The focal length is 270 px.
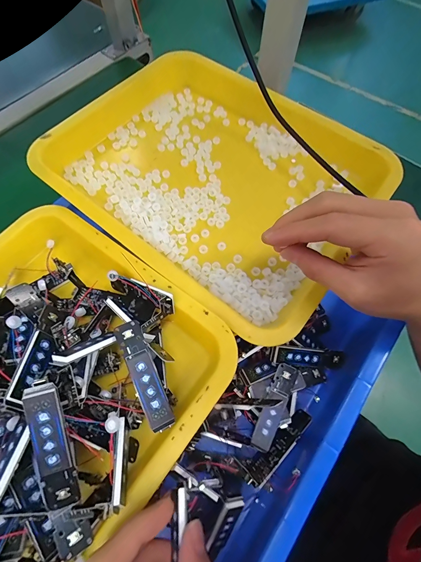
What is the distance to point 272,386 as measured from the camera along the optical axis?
0.848ft

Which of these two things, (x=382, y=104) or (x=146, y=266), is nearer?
(x=146, y=266)

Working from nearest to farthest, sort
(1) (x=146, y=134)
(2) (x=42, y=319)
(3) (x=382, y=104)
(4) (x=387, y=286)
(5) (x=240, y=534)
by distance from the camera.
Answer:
(4) (x=387, y=286) → (2) (x=42, y=319) → (5) (x=240, y=534) → (1) (x=146, y=134) → (3) (x=382, y=104)

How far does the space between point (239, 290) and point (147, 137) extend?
0.225 m

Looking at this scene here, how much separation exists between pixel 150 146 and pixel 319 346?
11.72 inches

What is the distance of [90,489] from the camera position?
0.193m

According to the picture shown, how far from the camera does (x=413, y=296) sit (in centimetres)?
17.7

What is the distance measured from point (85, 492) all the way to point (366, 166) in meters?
0.391

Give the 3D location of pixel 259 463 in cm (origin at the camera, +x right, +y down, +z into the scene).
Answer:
(4.5, 16.6, 24.8)

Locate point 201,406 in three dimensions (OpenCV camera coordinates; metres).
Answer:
(-0.006, 0.089, 0.194)

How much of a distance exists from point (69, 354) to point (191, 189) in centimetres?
20.7

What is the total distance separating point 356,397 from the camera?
9.71 inches

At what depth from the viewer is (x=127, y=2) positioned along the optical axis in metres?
0.477

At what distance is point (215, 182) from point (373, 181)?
0.173m

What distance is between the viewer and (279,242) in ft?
0.625

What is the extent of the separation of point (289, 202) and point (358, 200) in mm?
128

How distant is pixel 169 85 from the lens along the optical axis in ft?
1.189

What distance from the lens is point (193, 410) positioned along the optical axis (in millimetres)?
193

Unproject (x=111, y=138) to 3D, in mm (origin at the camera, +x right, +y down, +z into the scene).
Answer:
(-120, -173, 332)

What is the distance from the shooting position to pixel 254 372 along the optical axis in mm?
270

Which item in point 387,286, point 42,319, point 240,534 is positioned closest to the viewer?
point 387,286

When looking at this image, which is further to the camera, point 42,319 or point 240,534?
point 240,534
